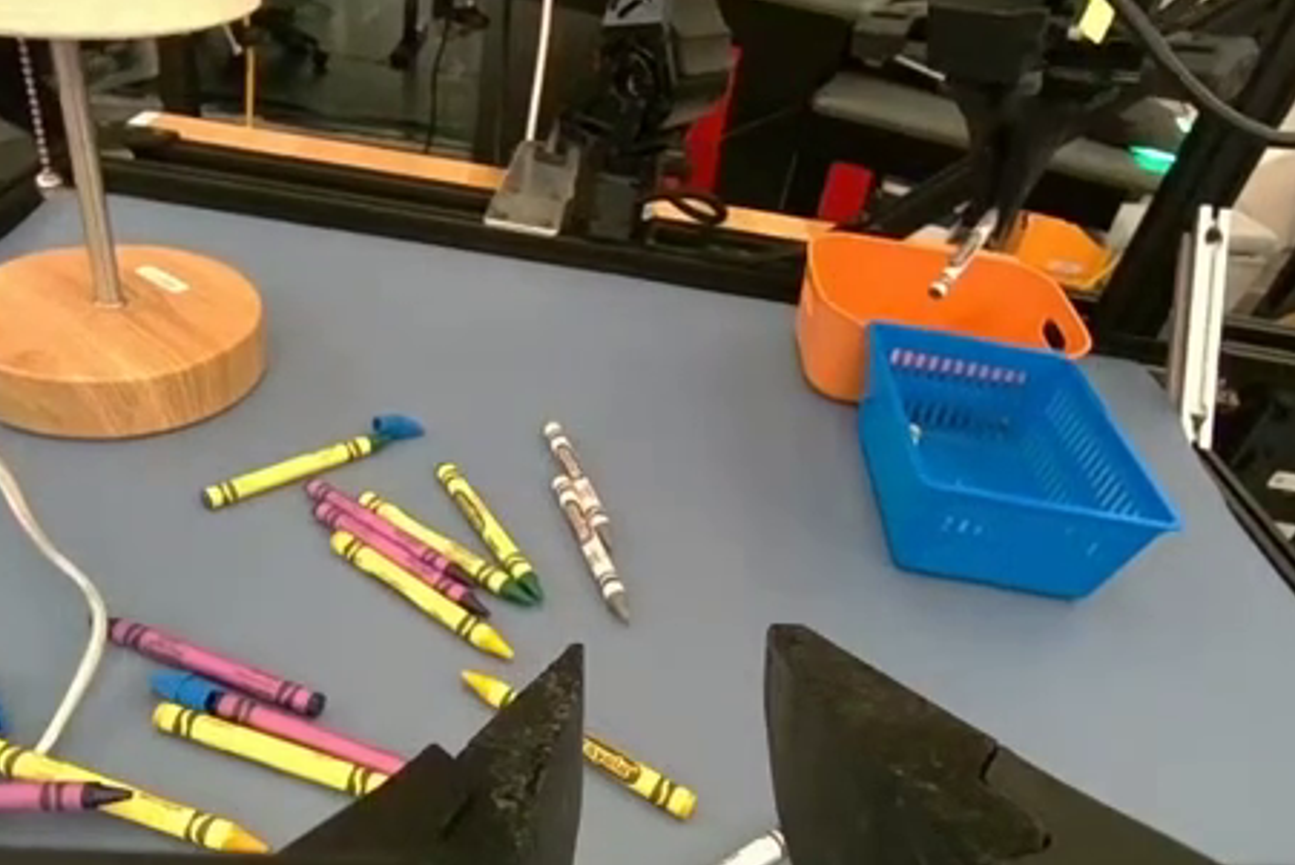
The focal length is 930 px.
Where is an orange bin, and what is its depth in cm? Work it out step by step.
Position in the image: (868, 277)
Opposite edges: (799, 317), (1078, 317)
Span in pixels = 1078 − 799 = 279 px
Actual span ≈ 16.5 cm
Depth = focal length × actual span / span in pixels = 930 × 16.5 / 279 = 55.0 cm
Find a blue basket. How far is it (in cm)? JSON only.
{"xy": [1023, 501], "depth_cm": 37.7}
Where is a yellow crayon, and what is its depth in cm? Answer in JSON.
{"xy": [1, 757], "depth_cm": 27.0}
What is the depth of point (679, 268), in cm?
62.2
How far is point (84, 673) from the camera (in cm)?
30.7
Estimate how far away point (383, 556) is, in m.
0.37
